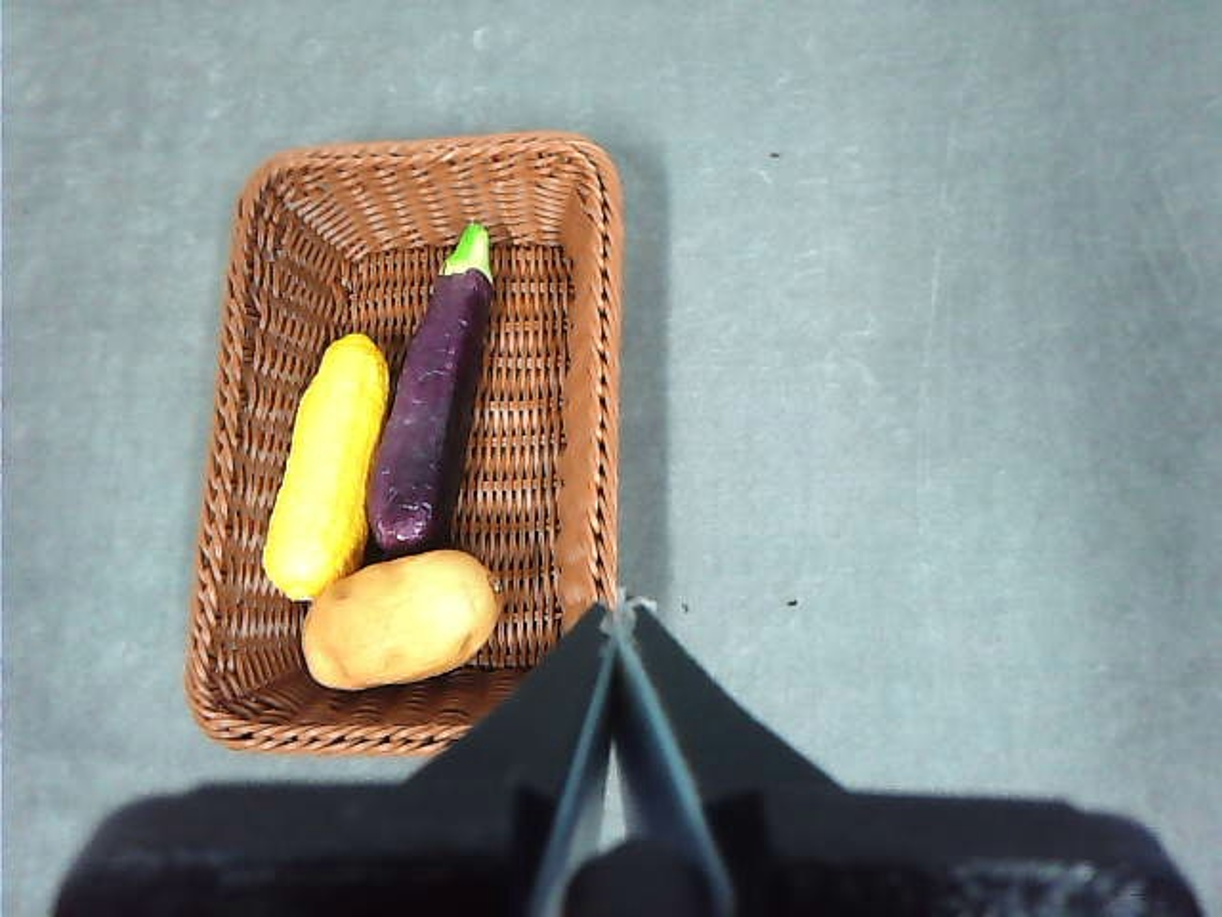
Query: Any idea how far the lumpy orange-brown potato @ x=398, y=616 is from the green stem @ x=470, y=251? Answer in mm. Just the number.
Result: 184
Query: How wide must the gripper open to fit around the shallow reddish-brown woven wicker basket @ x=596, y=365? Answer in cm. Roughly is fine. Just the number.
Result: 19
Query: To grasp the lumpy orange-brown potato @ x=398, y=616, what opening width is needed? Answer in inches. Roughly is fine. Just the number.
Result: 2
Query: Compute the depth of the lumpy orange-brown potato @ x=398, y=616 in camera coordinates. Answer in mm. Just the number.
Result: 373
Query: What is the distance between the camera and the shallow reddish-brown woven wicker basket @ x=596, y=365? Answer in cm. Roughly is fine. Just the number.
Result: 40
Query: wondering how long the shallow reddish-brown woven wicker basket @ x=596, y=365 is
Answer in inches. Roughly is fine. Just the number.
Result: 11
